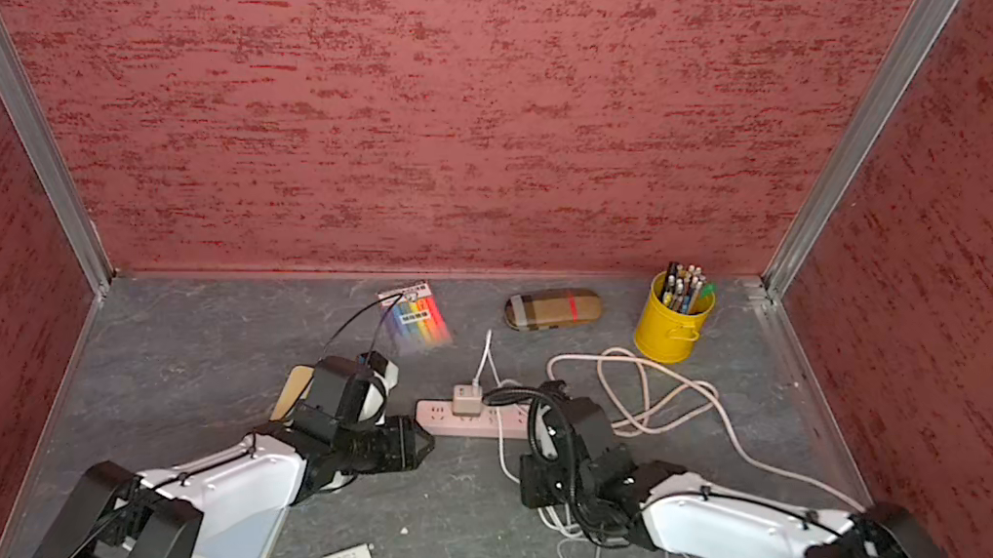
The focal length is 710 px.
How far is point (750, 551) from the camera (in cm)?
55.3
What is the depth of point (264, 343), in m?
1.14
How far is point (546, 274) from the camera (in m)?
1.26
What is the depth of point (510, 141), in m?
1.05
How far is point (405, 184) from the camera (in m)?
1.11
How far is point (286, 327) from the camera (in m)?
1.16
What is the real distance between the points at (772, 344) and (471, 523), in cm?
60.6
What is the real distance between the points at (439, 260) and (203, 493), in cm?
78.1
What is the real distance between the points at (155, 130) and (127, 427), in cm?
44.0
